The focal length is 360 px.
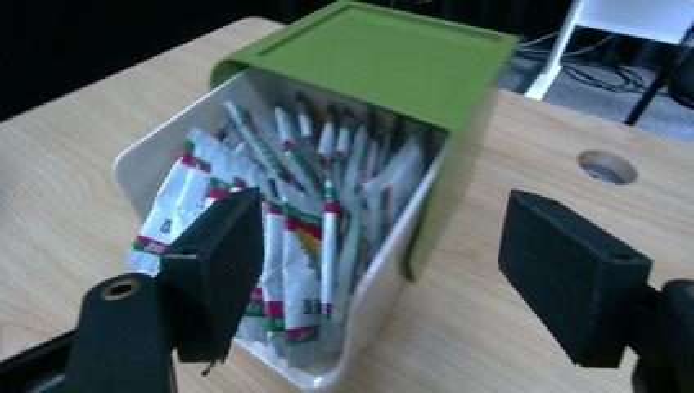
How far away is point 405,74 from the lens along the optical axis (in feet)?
0.648

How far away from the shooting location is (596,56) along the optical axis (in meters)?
1.661

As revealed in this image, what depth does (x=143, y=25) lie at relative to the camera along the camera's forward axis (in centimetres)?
97.2

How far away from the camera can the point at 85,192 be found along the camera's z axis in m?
0.309

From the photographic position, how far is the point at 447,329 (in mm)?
225

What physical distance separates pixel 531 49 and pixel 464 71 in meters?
1.912

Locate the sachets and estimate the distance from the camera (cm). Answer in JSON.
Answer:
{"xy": [287, 221], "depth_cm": 16.8}

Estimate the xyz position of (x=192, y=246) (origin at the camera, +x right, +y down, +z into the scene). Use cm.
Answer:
(-2.9, 1.0, 6.7)

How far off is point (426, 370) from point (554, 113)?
1.058ft

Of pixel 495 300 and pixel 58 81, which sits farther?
pixel 58 81

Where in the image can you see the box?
[360,336]

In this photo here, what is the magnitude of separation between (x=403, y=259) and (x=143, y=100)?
0.380m

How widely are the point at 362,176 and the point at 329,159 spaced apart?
0.83 inches

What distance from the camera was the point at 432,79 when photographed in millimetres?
193

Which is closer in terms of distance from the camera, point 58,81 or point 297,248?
point 297,248

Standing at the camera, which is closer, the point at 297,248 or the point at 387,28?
the point at 297,248

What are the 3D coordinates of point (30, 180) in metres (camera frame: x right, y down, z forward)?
(-0.287, -0.014, 0.320)

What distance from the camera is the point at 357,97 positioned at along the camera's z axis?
0.176 meters

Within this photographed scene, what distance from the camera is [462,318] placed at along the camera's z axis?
0.756 feet
